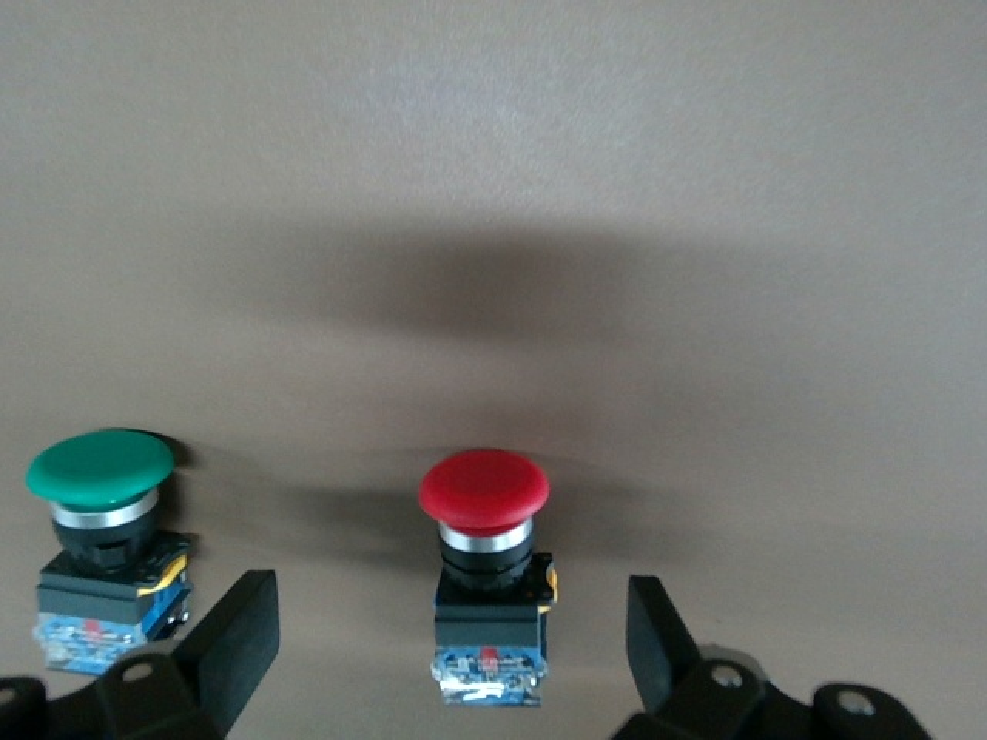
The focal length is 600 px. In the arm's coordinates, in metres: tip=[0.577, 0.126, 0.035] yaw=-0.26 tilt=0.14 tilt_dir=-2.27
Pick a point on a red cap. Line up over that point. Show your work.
Red cap: at (486, 491)
Spot straight below the gripper: (462, 564)
Gap right in the picture ≈ 0.007 m
Gap up in the picture ≈ 0.021 m
Picture right, in the arm's axes = (cos(yaw), sin(yaw)) = (cos(-0.26), sin(-0.26)) = (0.966, -0.257)
Picture up, in the arm's axes = (-sin(yaw), cos(yaw)) = (0.257, 0.966)
Move = gap right × picture right + gap up × picture up = 0.007 × (0.966, -0.257) + 0.021 × (0.257, 0.966) = (0.012, 0.018) m
New position = tip + move = (0.577, 0.126) + (0.012, 0.018) = (0.589, 0.144) m
Length of the move = √(0.012² + 0.018²) = 0.022 m
Lined up already (within 0.02 m)? 0.022 ≥ 0.02, so no
